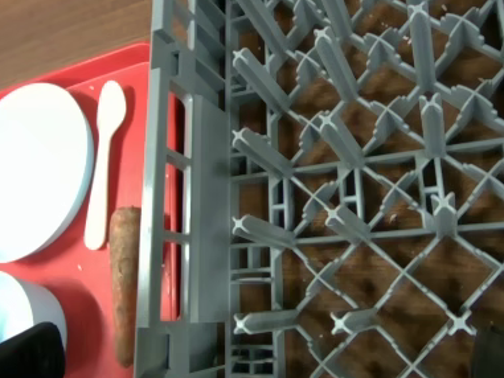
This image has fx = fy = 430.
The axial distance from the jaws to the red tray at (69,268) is 25.3 cm.
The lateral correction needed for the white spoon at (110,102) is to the left.
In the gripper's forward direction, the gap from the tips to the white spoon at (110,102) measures 33.3 cm.
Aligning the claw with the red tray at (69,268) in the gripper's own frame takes 18.3 cm left and 15.9 cm down.
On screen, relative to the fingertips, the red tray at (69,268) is higher.
